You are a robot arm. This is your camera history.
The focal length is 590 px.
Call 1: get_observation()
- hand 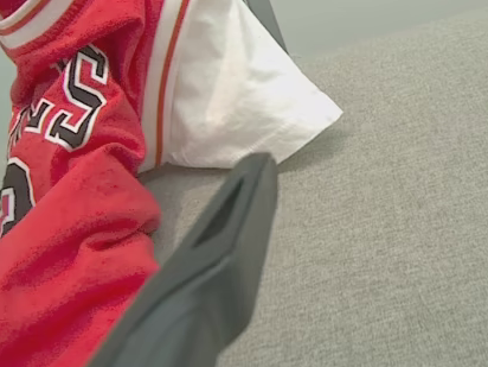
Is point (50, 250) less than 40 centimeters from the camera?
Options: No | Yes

Yes

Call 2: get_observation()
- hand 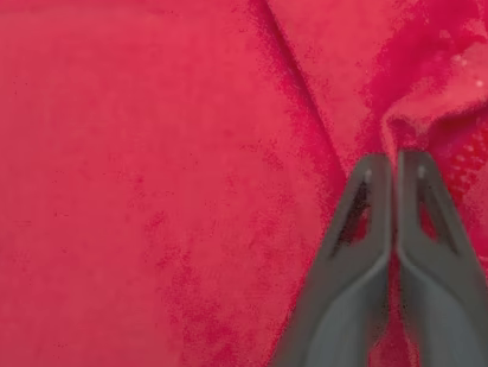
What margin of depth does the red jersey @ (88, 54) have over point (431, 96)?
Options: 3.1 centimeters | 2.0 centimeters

3.1 centimeters

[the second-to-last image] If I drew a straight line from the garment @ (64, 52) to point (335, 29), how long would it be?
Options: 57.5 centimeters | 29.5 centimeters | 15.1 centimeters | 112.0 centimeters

57.5 centimeters

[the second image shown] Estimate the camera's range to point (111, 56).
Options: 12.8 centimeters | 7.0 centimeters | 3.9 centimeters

12.8 centimeters

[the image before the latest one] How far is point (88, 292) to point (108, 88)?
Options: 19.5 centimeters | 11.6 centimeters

11.6 centimeters

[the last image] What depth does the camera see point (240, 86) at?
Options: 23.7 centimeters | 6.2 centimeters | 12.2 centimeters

12.2 centimeters

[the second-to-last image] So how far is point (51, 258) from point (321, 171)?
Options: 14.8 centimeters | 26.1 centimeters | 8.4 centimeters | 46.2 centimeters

14.8 centimeters

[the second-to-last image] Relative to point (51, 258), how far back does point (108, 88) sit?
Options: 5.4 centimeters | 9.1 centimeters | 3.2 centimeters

5.4 centimeters

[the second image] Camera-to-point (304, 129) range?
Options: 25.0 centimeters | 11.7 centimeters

11.7 centimeters

